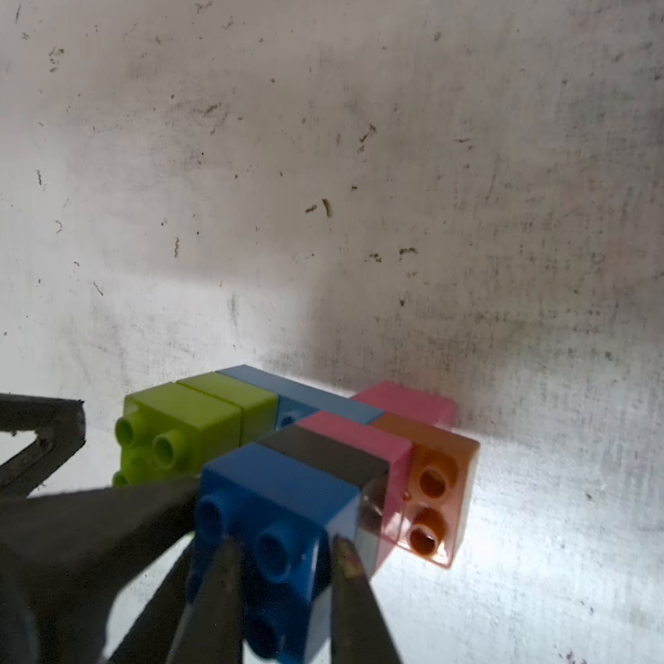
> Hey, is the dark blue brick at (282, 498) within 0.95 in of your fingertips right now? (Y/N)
Y
